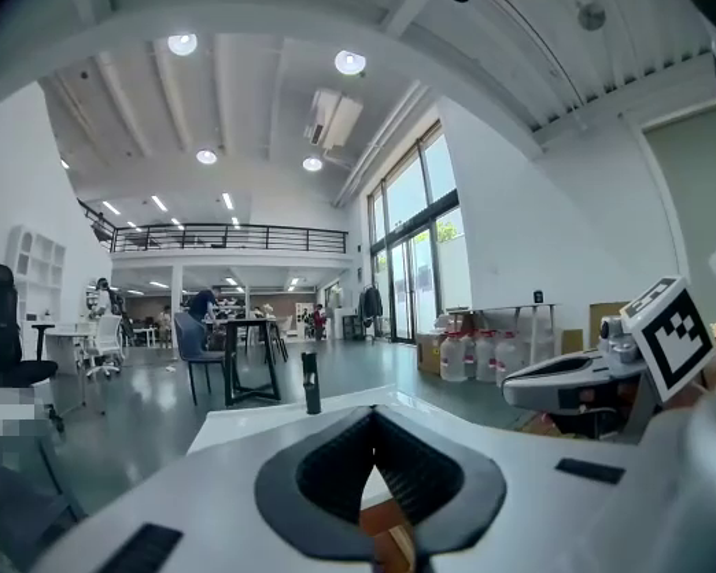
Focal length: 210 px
How far apart are the surface at (351, 121) and the surface at (454, 207) in real space, point to point?
[a] 0.67m
[b] 6.90m
[c] 3.17m
[d] 1.46m
Answer: [c] 3.17m
does the surface at (454, 207) sit closer to the lens than the surface at (351, 121) does
[a] No
[b] Yes
Answer: [b] Yes
Less than 1m between the lens and the surface at (486, 351)?
[a] Yes
[b] No
Answer: [b] No
Is the separation between the surface at (277, 362) and the camera under 7m?
[a] Yes
[b] No
Answer: [a] Yes
How far off is the surface at (486, 351) from the surface at (494, 178)?
[a] 3.51m
[b] 2.15m
Answer: [b] 2.15m
